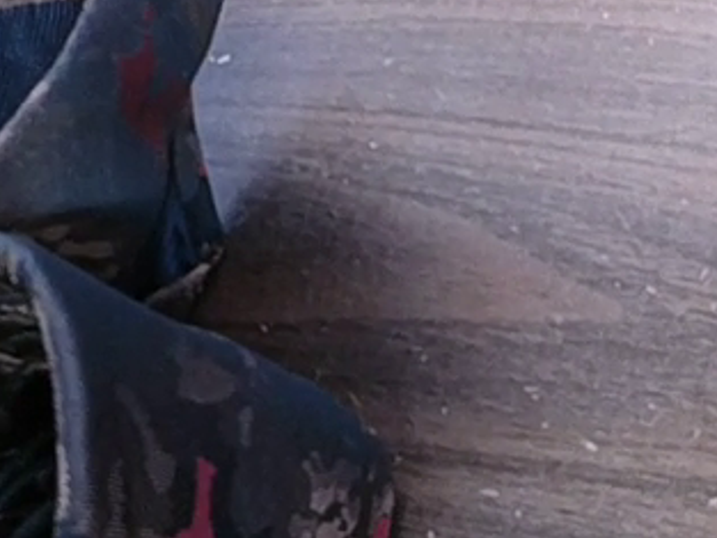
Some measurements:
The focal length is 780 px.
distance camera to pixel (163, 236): 12 cm
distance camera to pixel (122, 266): 11 cm
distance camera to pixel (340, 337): 13 cm
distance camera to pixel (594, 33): 14 cm
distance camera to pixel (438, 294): 13 cm
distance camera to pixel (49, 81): 9 cm
